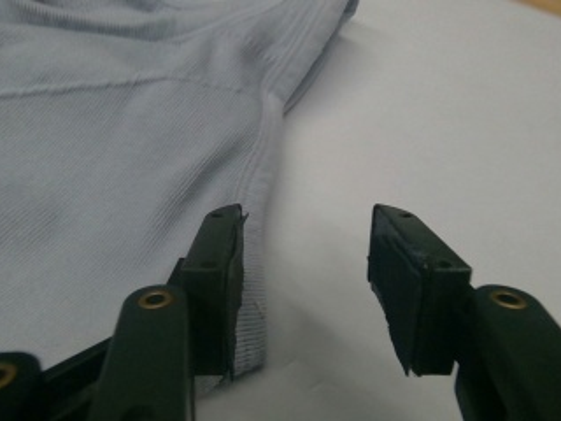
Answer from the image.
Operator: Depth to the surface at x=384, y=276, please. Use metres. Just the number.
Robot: 0.090
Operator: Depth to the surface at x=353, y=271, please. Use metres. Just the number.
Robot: 0.140
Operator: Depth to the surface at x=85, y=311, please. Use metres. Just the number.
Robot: 0.104
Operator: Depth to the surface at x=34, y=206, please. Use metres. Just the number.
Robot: 0.127
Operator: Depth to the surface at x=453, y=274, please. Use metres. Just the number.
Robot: 0.069
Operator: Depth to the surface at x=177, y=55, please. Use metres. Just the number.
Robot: 0.188
